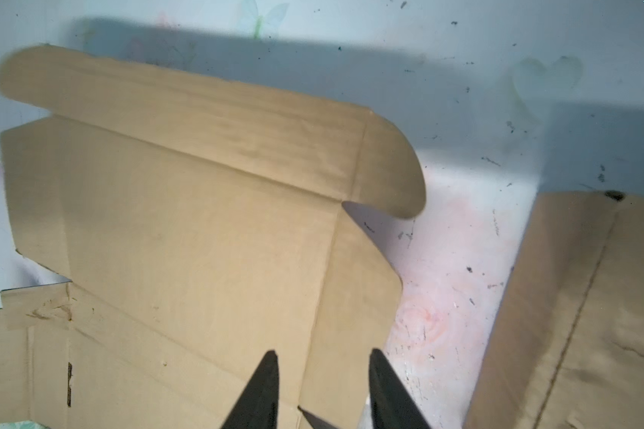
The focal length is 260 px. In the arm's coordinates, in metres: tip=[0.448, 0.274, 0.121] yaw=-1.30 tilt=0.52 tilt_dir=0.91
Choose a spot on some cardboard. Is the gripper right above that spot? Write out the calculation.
Cardboard: pixel (181, 182)
Going straight down, the gripper lands at: (352, 299)
Gap right in the picture ≈ -0.129 m
Gap up in the picture ≈ 0.070 m
Picture right, in the arm's axes = (cos(yaw), sin(yaw)) = (cos(-1.30), sin(-1.30)) = (0.267, -0.964)
Picture up, in the arm's axes = (-sin(yaw), cos(yaw)) = (0.964, 0.267)
Move = gap right × picture right + gap up × picture up = -0.129 × (0.267, -0.964) + 0.070 × (0.964, 0.267) = (0.033, 0.143) m
New position = tip + move = (0.448, 0.274) + (0.033, 0.143) = (0.481, 0.417) m
Length of the move = √(0.033² + 0.143²) = 0.147 m
Lined up (within 0.02 m)? 0.147 ≥ 0.02, so no
